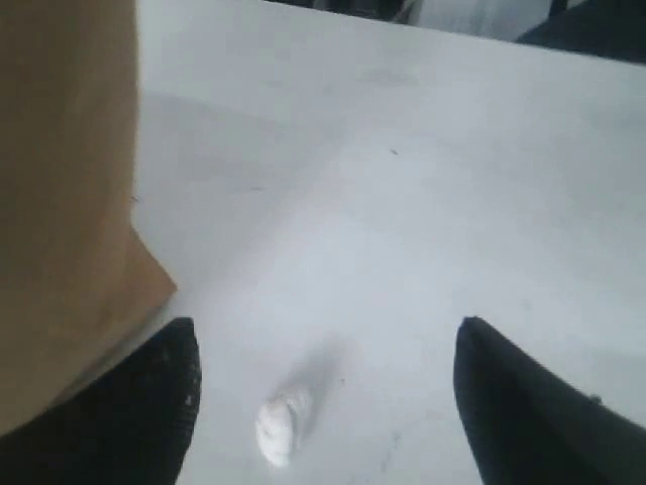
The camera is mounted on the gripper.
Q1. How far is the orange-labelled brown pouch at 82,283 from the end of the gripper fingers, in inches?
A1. 3.7

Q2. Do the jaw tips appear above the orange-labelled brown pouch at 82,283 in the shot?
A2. no

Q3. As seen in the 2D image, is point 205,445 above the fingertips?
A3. no

